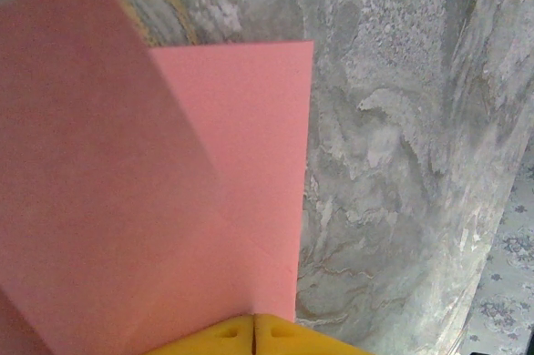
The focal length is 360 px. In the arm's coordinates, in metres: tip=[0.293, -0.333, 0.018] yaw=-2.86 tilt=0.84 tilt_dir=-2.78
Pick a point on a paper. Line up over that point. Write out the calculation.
Paper: pixel (133, 190)
Spot straight below the gripper: (249, 332)
Error right in the picture: about -0.028 m
Error up in the picture: about 0.048 m
Picture right, in the arm's axes = (cos(yaw), sin(yaw)) = (cos(-2.86), sin(-2.86)) = (-0.961, -0.278)
Picture up, in the arm's axes = (-sin(yaw), cos(yaw)) = (0.278, -0.961)
Move = error right * picture right + error up * picture up = -0.028 * (-0.961, -0.278) + 0.048 * (0.278, -0.961) = (0.040, -0.038) m
Target = tip + move = (0.293, -0.333) + (0.040, -0.038) = (0.333, -0.371) m
Distance to move = sqrt(0.040^2 + (-0.038)^2) = 0.055 m
Lined up already (within 0.02 m)? 0.055 >= 0.02, so no
